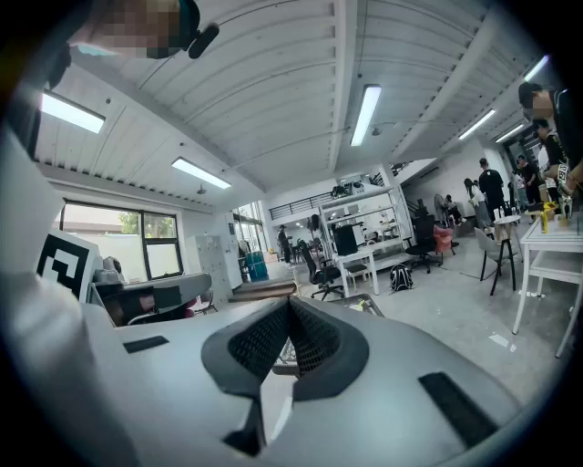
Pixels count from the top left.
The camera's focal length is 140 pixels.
Please verify whether the lens is less than 4.3 metres from pixel [398, 215].
yes

Now find how far pixel [193, 233] is from pixel [307, 120].
Straight line: 3.63 metres.

pixel [193, 233] further than 1.7 metres from cam
yes

Compute the depth of pixel [307, 120] in camera coordinates.
Looks like 1.73 metres.

Has pixel [268, 188] got more than 5 metres of space between it and the camera?
no

Quick one: depth of pixel [374, 125]?
Around 1.93 metres.

How far into the scene is pixel [389, 256], counting from the camera?
Its depth is about 3.03 metres.

